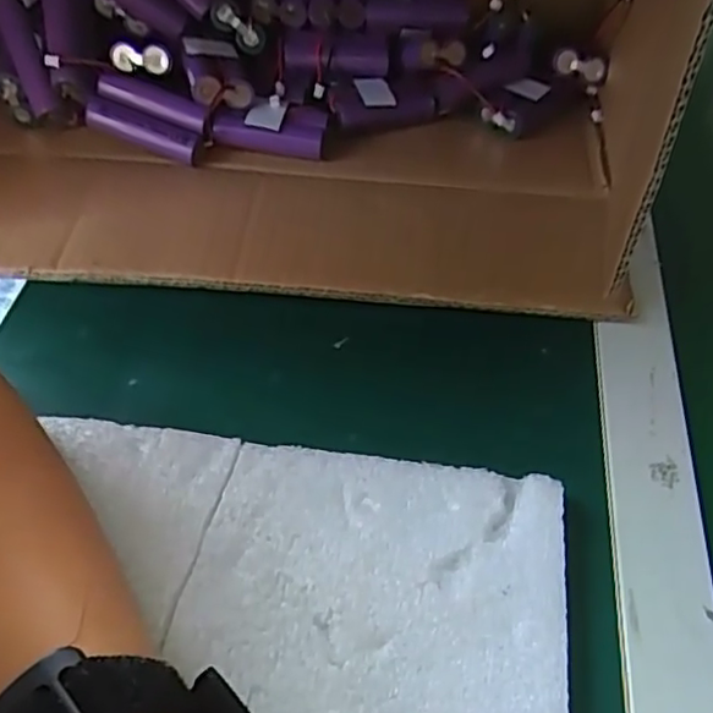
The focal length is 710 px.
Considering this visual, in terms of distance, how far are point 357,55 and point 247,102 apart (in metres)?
0.081

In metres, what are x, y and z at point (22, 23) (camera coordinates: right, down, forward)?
(-0.190, -0.188, 0.452)

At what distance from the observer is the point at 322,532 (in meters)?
0.280

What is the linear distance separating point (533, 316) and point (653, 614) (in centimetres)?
16.7

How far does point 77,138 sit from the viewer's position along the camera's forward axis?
18.40 inches

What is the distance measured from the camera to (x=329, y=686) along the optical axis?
242mm

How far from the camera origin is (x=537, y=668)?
24.3 cm

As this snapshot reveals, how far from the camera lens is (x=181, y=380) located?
0.346 meters

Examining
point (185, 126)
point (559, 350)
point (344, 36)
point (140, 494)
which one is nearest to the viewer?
point (140, 494)

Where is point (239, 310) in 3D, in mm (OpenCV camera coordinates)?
(-60, -23, 384)

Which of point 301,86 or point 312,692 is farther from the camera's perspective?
point 301,86

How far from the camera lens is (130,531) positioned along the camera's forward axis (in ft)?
0.917

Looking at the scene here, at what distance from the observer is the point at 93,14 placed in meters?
0.475

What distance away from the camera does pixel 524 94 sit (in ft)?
1.570

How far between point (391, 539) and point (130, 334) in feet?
0.568

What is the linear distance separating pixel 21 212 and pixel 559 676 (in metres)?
0.378

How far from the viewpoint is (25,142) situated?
471mm

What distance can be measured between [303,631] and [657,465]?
0.582 feet

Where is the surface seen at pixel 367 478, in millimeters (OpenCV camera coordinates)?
(5, 53, 300)

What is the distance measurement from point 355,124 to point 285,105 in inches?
1.72

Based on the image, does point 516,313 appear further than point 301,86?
No

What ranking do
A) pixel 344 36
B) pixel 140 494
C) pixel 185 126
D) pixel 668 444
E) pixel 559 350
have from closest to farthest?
pixel 140 494, pixel 668 444, pixel 559 350, pixel 185 126, pixel 344 36

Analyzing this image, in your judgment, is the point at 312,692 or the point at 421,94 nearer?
the point at 312,692
